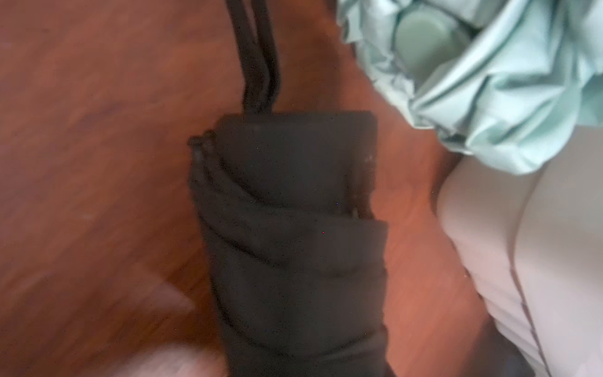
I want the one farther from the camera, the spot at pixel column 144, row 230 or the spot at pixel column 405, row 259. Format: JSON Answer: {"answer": "spot at pixel column 405, row 259"}
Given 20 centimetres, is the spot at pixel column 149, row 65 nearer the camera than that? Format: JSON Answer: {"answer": true}
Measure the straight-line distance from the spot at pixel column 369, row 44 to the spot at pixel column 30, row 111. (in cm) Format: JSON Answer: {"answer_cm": 8.2}
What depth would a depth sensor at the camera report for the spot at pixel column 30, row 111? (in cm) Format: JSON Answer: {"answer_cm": 6.8}
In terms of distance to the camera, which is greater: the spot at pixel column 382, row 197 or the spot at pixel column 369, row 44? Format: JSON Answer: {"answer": "spot at pixel column 382, row 197"}
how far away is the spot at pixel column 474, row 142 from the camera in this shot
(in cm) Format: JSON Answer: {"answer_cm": 6.7}
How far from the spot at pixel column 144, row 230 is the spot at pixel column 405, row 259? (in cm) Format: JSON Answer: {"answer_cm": 11.6}
